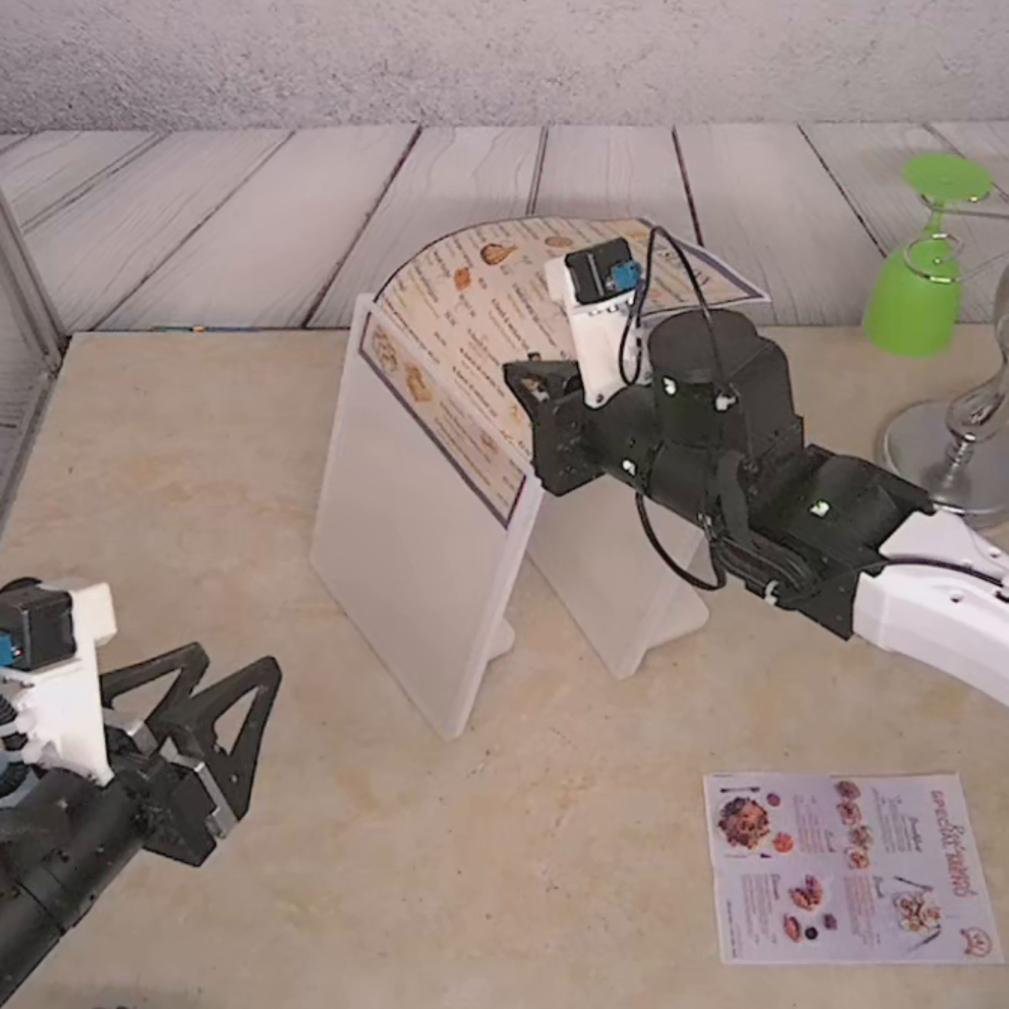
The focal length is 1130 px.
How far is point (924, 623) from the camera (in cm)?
53.1
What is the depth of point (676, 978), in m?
0.823
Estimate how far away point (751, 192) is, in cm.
113.7
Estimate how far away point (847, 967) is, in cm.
82.7
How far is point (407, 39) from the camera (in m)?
1.013
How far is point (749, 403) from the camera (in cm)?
55.1
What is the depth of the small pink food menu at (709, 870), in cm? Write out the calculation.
Actual size ≈ 13.8 cm
Endpoints: (700, 775), (718, 964)
Size in the image = sqrt((718 - 700)^2 + (964 - 775)^2) = 190 px
Depth = focal length * actual size / size in the image = 1130 * 13.8 / 190 = 82.1 cm
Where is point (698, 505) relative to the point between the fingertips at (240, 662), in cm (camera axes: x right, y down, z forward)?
24.7, -8.5, -0.2
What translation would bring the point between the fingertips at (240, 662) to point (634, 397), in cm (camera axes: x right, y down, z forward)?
21.7, -14.5, 5.1
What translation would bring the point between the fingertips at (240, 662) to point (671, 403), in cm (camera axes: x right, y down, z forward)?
22.8, -14.0, -3.6
